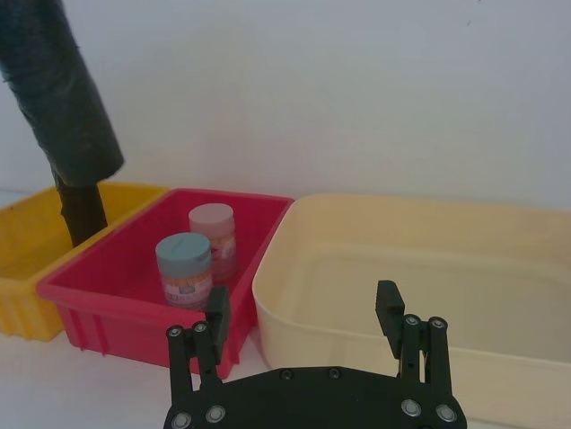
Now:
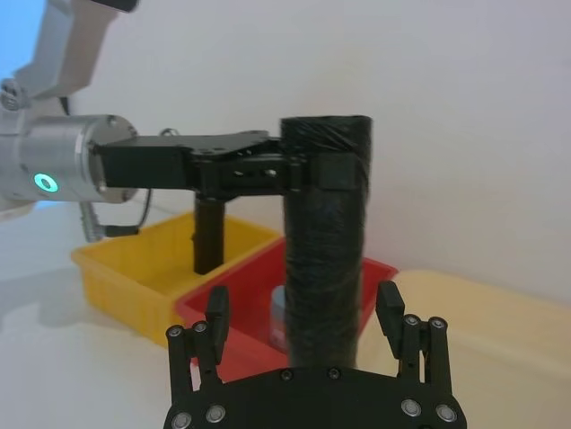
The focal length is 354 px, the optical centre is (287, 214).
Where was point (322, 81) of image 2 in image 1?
[198, 12]
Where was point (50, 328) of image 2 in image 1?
out of view
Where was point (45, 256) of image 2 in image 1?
out of view
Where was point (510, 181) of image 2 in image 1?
[405, 96]
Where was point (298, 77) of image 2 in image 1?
[170, 11]
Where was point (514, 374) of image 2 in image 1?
[431, 282]
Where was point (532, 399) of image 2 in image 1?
[448, 300]
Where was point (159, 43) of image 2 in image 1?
out of view
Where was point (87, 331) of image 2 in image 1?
out of view
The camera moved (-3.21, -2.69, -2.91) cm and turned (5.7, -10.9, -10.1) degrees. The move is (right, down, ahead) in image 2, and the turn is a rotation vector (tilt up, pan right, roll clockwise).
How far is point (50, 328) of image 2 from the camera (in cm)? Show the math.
In image 1: out of view, so can't triangulate
Depth by eye ≈ 39.2 cm
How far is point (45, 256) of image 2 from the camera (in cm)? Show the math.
In image 1: out of view, so can't triangulate
Depth by eye ≈ 52.2 cm
